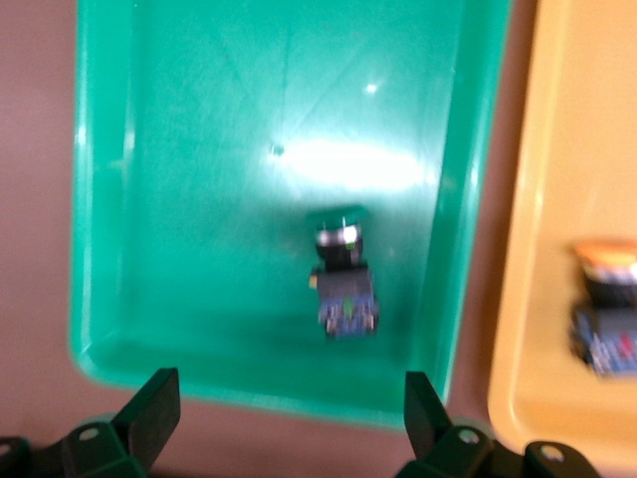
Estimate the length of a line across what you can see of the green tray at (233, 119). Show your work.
Actual size ~ 25.3 cm
Opposite edges: (74, 203), (476, 213)
Size in pixels = sqrt((476 - 74)**2 + (213 - 203)**2) = 402 px
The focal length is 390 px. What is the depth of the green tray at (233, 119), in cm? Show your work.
Distance = focal length * actual size / size in pixels = 390 * 25.3 / 402 = 24.5 cm
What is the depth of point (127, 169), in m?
0.263
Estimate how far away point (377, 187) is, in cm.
25.0
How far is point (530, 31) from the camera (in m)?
0.229
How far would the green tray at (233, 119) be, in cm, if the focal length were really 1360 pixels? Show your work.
Distance = focal length * actual size / size in pixels = 1360 * 25.3 / 402 = 85.6 cm
